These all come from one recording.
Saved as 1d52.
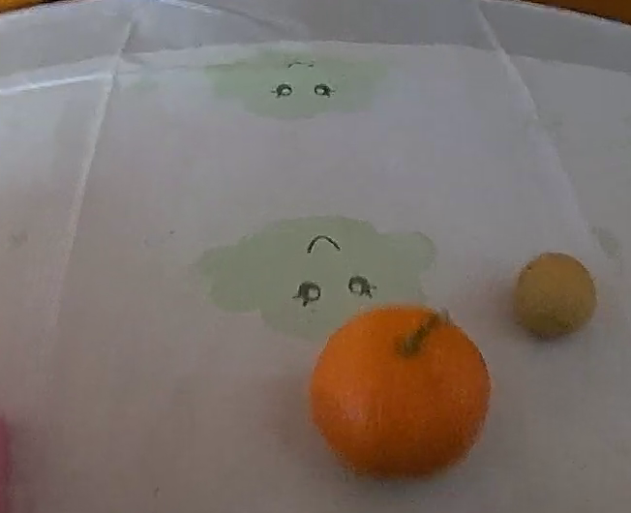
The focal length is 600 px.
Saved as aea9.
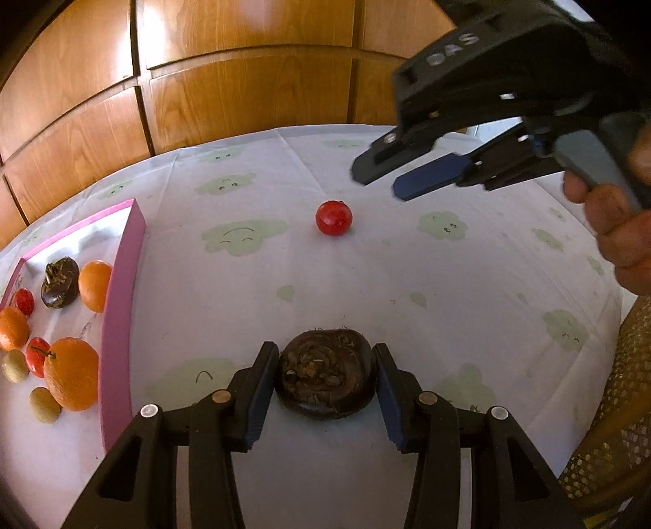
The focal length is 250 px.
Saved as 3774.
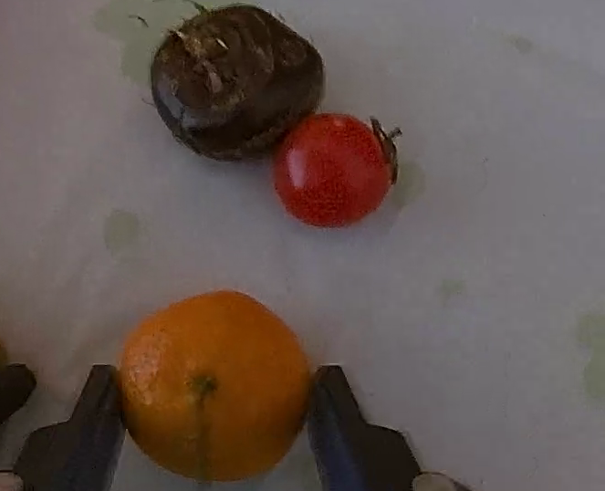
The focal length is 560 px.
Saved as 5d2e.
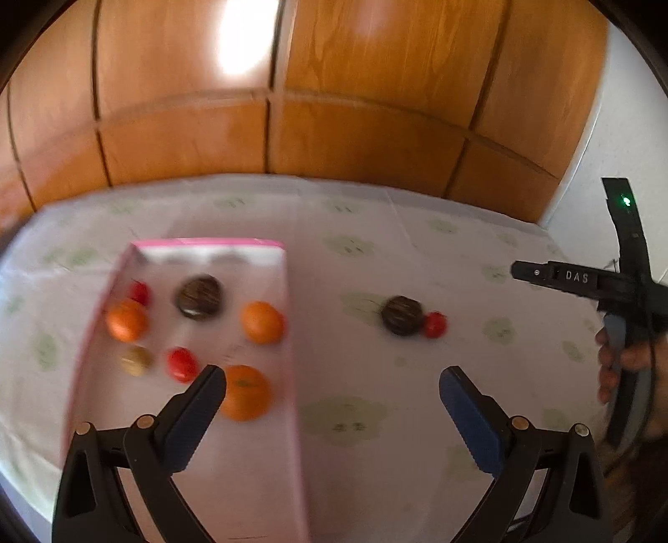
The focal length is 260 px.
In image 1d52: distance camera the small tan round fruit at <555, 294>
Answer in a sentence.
The depth is 15.2 cm.
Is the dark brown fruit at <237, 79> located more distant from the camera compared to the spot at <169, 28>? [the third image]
No.
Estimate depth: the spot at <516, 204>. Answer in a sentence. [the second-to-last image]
Its depth is about 14.5 cm.
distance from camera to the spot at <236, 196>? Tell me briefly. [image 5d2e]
Maybe 36.7 cm.
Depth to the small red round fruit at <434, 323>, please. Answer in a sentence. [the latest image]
The depth is 24.7 cm.
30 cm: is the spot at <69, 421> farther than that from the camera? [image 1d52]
No.
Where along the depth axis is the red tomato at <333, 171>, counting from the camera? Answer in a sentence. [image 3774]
The camera is 12.9 cm from the red tomato at <333, 171>.
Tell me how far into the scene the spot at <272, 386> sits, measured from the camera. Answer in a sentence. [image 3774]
The depth is 9.8 cm.
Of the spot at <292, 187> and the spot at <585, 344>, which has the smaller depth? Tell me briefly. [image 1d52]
The spot at <585, 344>, it seems.
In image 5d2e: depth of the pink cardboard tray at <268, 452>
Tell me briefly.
About 15.7 cm from the camera.
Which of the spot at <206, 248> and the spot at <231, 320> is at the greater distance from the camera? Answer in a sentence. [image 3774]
The spot at <206, 248> is further.
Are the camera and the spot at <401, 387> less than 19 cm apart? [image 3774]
Yes.
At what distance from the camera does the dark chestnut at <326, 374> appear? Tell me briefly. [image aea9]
Estimated at 9.6 cm.
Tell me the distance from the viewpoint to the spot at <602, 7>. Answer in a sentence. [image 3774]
It's roughly 16.2 cm from the lens.
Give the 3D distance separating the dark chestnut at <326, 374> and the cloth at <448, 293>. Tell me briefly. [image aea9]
approx 10.9 cm
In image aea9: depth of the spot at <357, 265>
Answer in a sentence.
The spot at <357, 265> sits about 17.1 cm away.
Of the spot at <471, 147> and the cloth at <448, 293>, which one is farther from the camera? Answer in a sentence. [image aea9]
It's the spot at <471, 147>.
